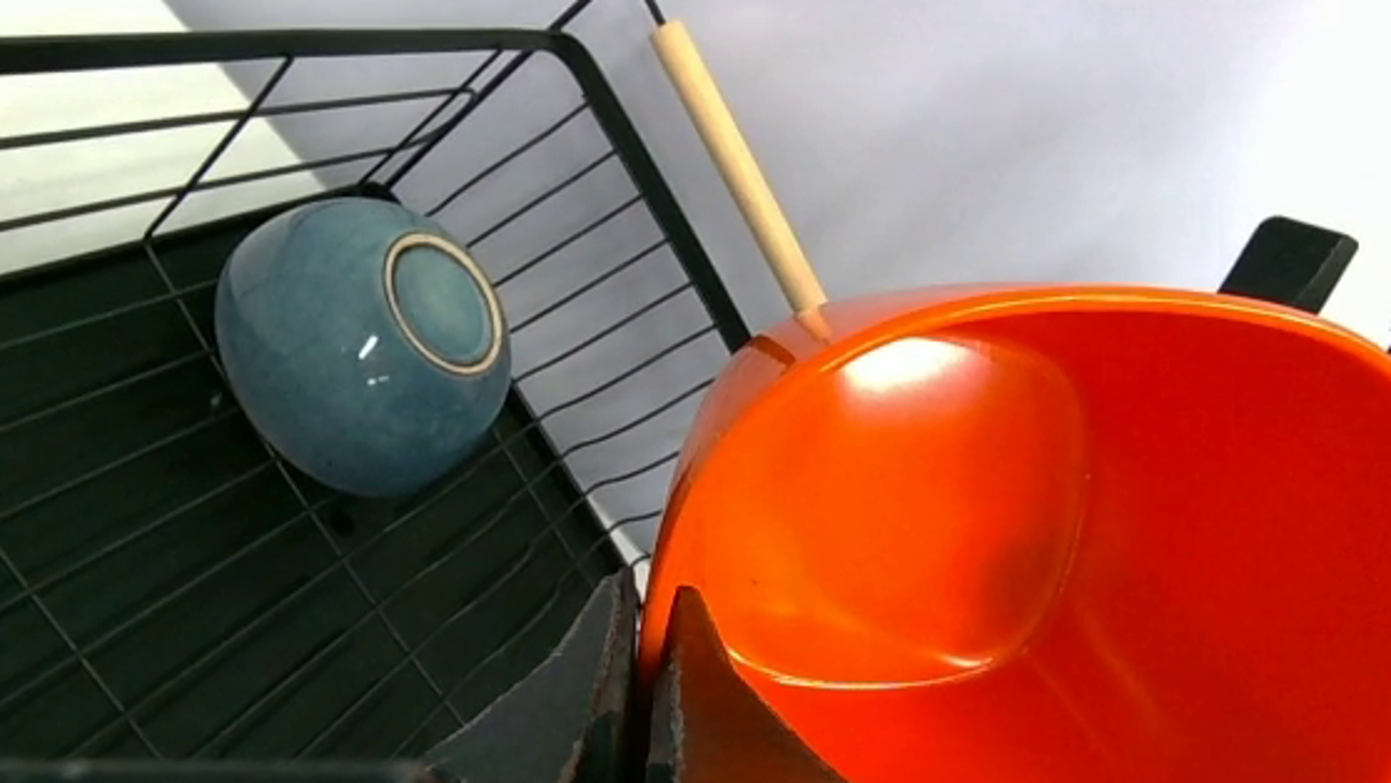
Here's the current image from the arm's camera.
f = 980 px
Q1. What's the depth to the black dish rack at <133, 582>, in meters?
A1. 0.373m

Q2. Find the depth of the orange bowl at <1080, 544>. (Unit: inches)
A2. 7.8in

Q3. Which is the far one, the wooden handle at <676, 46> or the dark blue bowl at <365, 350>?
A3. the wooden handle

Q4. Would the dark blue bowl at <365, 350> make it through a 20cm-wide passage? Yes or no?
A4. yes

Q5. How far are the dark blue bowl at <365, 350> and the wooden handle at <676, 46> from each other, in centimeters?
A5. 22.1cm

